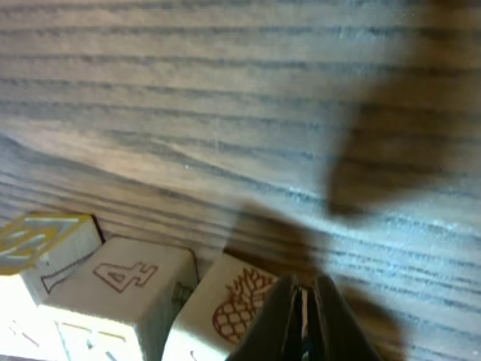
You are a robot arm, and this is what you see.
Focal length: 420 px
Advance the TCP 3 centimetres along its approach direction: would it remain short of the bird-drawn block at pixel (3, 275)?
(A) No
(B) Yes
A

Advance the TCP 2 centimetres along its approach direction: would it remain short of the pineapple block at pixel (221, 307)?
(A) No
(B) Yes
A

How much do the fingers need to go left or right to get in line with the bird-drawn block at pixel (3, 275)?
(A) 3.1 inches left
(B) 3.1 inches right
A

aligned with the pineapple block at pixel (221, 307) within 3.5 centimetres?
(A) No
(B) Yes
B

